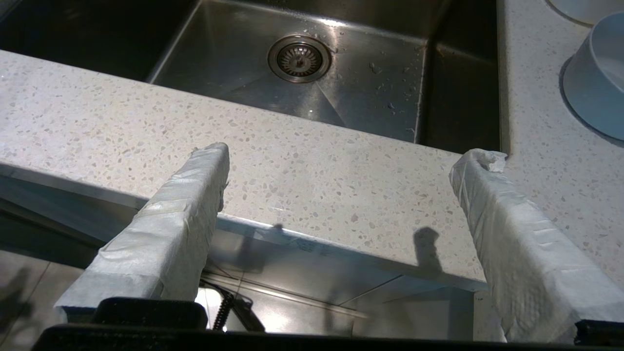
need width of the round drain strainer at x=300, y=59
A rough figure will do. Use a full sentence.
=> The breadth of the round drain strainer at x=300, y=59 is about 0.11 meters.
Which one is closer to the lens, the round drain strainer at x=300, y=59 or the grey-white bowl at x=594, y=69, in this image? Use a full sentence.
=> When the round drain strainer at x=300, y=59 and the grey-white bowl at x=594, y=69 are compared by distance to the camera, the closer is the grey-white bowl.
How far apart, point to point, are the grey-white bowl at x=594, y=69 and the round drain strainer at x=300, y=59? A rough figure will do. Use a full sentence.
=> The real-world distance between the grey-white bowl at x=594, y=69 and the round drain strainer at x=300, y=59 is approximately 0.44 meters.
